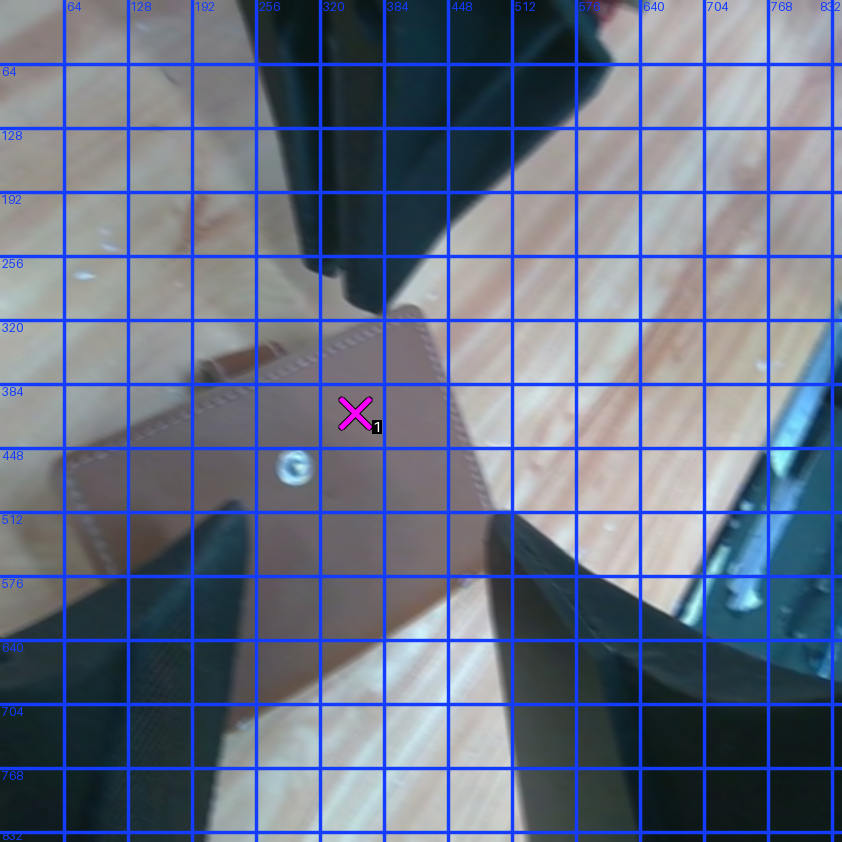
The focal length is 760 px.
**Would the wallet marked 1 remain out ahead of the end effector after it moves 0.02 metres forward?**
yes

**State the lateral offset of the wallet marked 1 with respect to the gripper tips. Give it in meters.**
0.005 metres to the left

